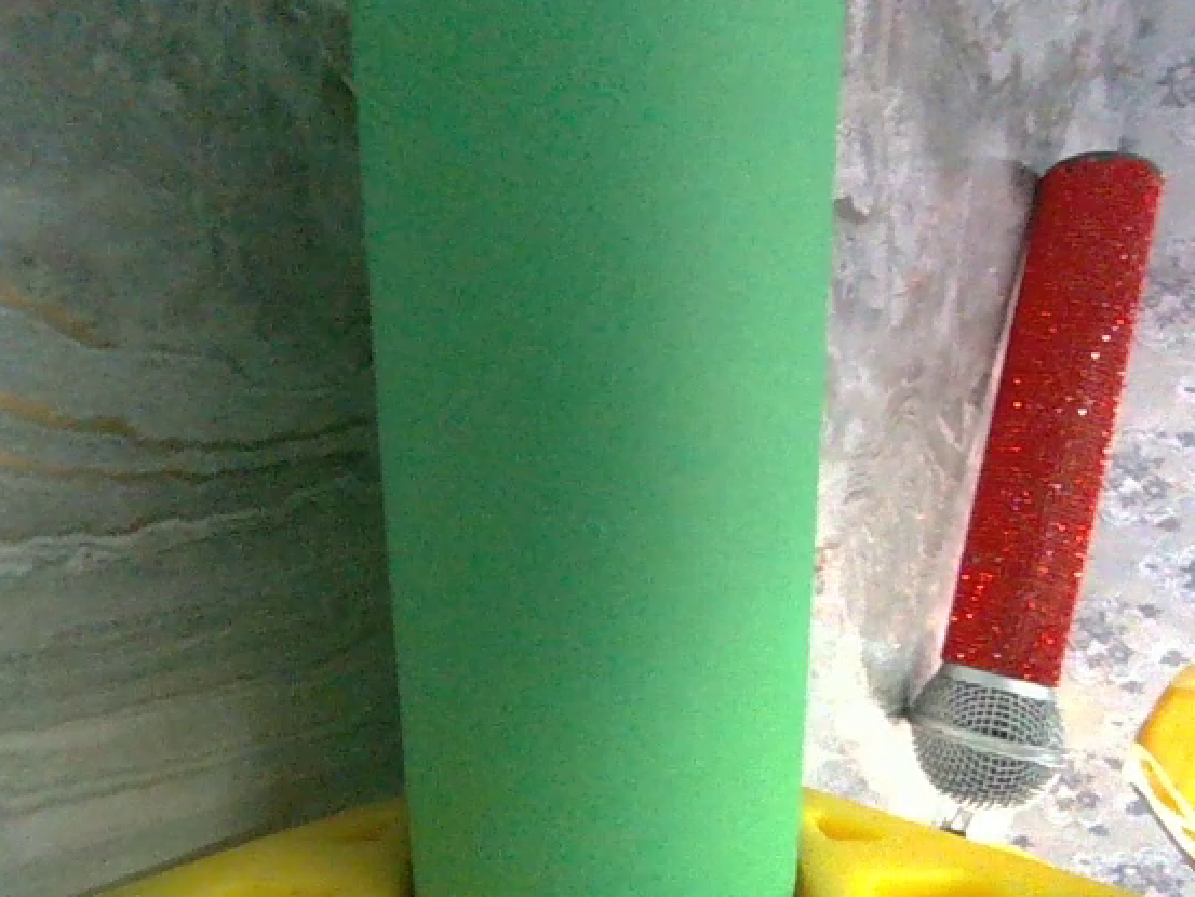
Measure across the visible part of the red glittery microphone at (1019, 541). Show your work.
Actual size ≈ 23.0 cm
Endpoints: (973, 807), (1087, 153)
Size in pixels = √((1087 - 973)² + (807 - 153)²) = 664 px
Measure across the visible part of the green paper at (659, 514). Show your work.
Actual size ≈ 2.8 cm
Endpoints: (387, 514), (813, 514)
Size in pixels = 813 - 387 = 426 px
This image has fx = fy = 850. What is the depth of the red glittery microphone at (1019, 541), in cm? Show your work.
Depth = focal length × actual size / size in pixels = 850 × 23.0 / 664 = 29.4 cm
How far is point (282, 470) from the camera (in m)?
0.082
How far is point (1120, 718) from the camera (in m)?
0.571
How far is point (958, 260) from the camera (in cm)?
25.0
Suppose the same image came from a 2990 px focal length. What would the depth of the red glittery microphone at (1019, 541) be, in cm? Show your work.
Depth = focal length × actual size / size in pixels = 2990 × 23.0 / 664 = 103.6 cm
